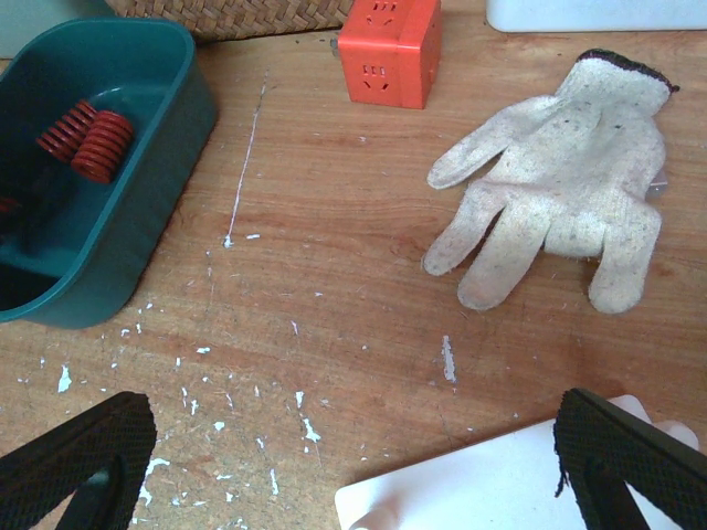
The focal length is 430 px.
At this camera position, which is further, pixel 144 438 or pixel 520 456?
pixel 520 456

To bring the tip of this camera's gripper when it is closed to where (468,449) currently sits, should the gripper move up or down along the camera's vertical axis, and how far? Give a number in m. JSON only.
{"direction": "down", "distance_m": 0.061}

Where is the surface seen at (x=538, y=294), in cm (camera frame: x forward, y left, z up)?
(25.5, -11.3, -1.9)

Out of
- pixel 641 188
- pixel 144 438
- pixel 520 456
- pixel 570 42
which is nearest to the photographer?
pixel 144 438

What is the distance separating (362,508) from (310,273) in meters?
0.142

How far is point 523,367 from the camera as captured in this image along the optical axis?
23.9cm

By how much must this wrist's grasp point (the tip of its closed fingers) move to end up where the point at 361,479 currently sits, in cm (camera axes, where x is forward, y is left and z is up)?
(13.5, -0.6, -8.4)

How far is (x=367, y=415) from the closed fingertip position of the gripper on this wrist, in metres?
0.158

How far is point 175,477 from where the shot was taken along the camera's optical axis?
0.248 metres

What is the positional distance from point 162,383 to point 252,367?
6.1cm

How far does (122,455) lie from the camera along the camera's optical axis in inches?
3.32

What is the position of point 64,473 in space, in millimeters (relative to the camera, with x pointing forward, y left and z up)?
(69, 46, -34)

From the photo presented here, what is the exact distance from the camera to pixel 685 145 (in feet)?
0.911

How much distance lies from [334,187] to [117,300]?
168mm

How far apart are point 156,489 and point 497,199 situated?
263 mm

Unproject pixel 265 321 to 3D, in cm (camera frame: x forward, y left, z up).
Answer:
(27.9, 5.5, -3.8)

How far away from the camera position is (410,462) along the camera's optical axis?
230 millimetres

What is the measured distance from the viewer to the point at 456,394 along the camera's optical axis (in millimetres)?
240

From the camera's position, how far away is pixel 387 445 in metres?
0.235

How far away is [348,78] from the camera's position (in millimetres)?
319

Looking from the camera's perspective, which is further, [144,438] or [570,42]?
[570,42]

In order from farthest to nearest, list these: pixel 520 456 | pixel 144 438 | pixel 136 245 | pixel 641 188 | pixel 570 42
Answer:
pixel 570 42, pixel 136 245, pixel 641 188, pixel 520 456, pixel 144 438

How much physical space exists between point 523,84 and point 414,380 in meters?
0.235

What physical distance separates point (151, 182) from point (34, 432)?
7.04 inches

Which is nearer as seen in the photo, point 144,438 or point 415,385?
point 144,438

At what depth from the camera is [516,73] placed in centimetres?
32.6

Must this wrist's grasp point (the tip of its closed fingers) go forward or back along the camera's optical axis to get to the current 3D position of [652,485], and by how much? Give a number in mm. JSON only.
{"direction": "back", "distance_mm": 31}
